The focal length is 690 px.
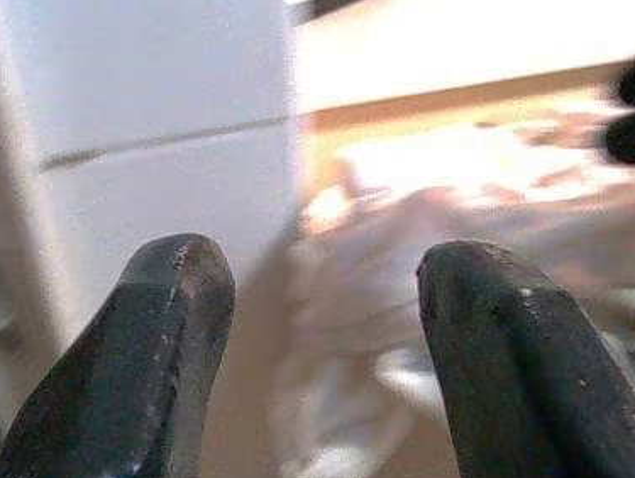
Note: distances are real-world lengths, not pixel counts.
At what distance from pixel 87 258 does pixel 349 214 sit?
0.133m

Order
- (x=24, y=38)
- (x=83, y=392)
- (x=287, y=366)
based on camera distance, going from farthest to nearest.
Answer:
(x=287, y=366)
(x=24, y=38)
(x=83, y=392)

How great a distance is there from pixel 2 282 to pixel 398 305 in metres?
0.206

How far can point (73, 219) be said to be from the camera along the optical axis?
0.312 meters

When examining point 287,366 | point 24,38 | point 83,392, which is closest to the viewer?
point 83,392

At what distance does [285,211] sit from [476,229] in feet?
0.320

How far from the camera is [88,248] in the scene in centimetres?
32.1

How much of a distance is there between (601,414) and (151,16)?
0.829ft

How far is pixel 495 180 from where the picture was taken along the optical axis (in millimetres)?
390

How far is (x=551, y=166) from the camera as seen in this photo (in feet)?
1.286

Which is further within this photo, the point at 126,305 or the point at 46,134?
the point at 46,134

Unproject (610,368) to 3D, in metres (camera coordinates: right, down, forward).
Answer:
(0.027, 0.012, 0.068)

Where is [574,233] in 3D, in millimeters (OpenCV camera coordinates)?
(119, -3, 330)

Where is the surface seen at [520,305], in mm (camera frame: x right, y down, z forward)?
(21, 7, 75)

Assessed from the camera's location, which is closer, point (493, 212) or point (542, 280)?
point (542, 280)

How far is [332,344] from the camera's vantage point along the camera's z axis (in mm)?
364

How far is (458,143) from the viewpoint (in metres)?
0.449

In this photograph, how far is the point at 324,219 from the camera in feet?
1.150

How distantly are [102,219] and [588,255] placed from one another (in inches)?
8.79

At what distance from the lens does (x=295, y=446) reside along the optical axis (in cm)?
35.9

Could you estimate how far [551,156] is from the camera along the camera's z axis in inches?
15.98

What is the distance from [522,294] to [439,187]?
11.95 inches

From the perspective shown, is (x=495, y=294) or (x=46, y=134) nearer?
(x=495, y=294)
